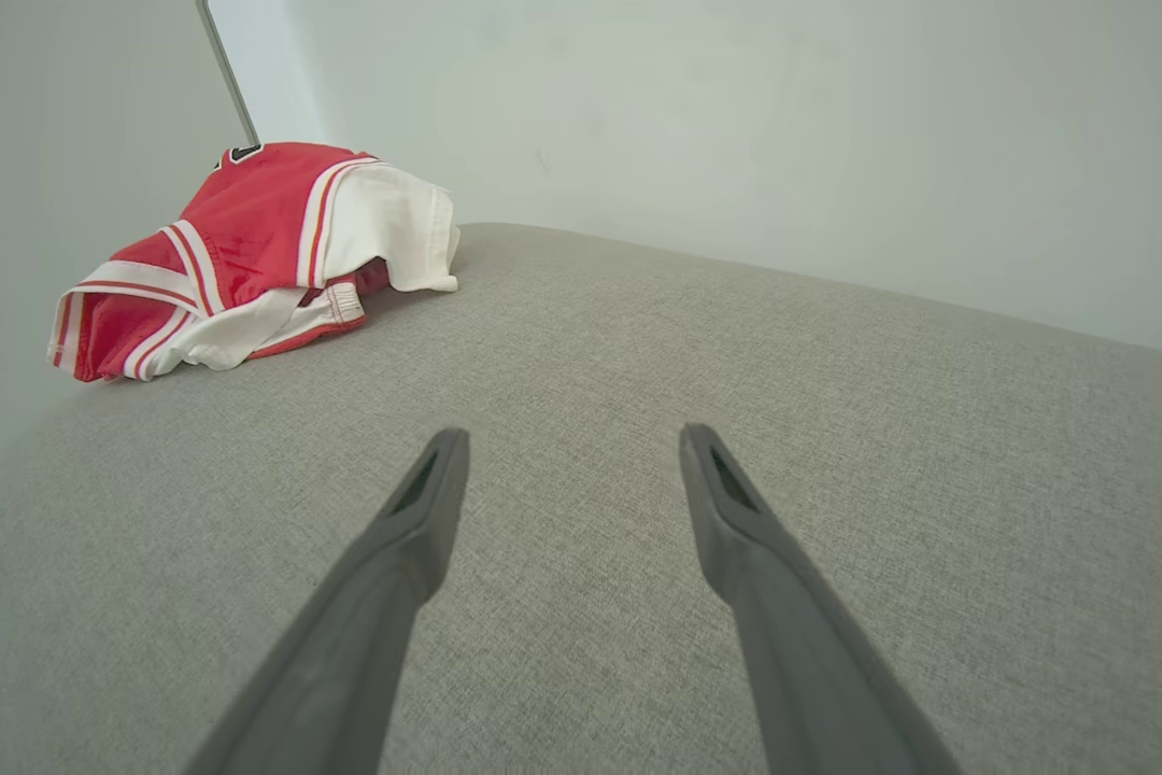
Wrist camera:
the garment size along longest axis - 27.3cm
